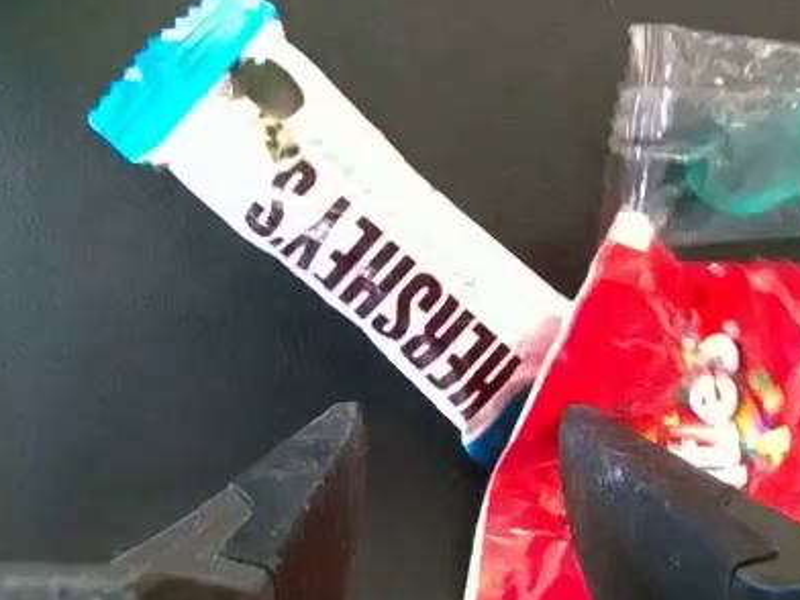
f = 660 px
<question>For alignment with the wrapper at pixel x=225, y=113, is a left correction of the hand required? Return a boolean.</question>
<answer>True</answer>
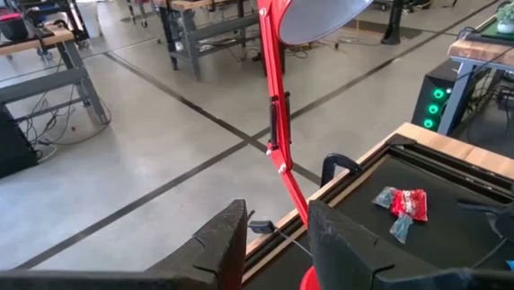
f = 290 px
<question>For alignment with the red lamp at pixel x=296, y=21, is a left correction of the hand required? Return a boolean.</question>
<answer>False</answer>
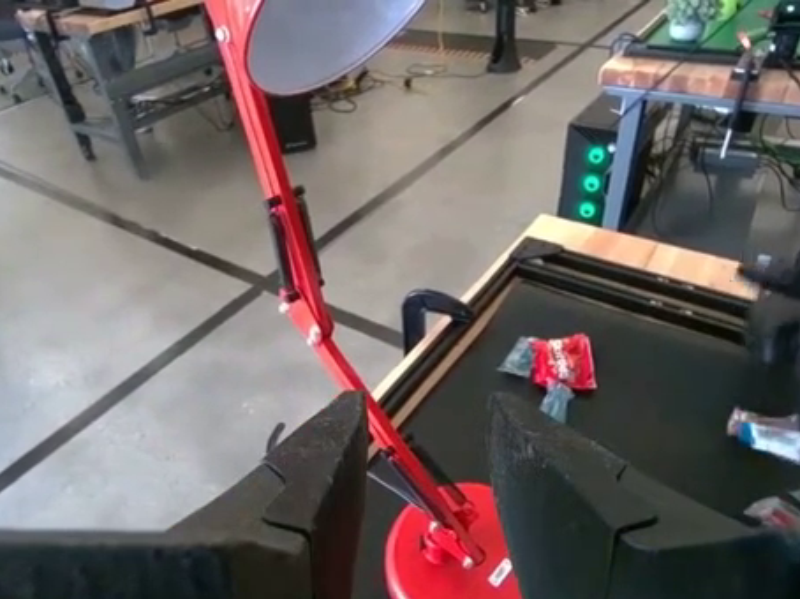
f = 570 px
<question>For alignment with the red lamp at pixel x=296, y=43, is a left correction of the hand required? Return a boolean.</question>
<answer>True</answer>
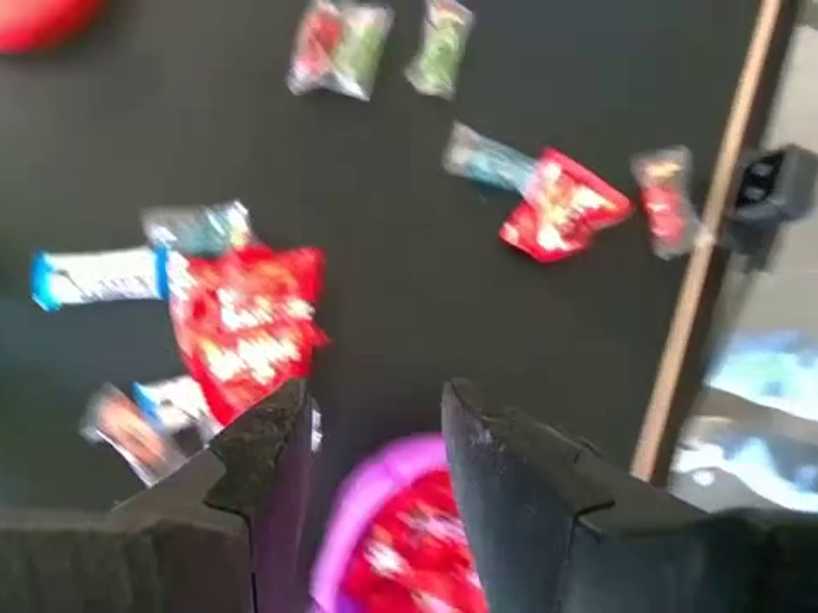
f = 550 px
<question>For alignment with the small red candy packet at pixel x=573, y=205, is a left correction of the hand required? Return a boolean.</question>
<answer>False</answer>
